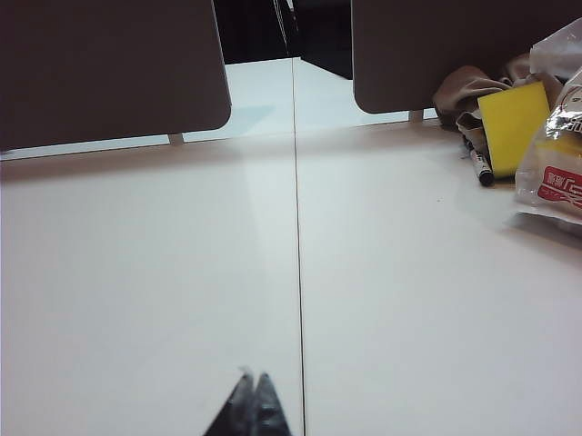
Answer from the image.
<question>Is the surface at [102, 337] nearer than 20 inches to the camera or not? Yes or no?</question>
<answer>Yes</answer>
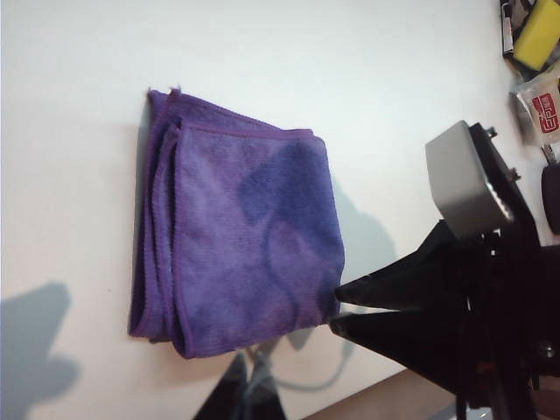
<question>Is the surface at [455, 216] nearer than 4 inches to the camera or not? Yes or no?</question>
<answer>No</answer>
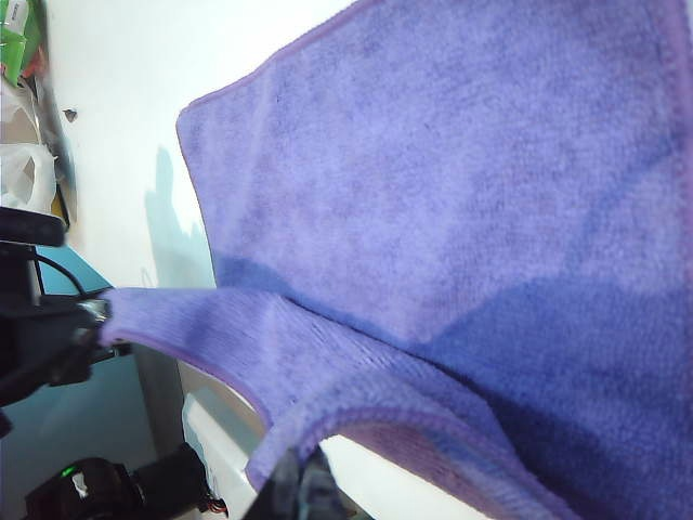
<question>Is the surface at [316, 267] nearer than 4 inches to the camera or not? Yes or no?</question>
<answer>No</answer>
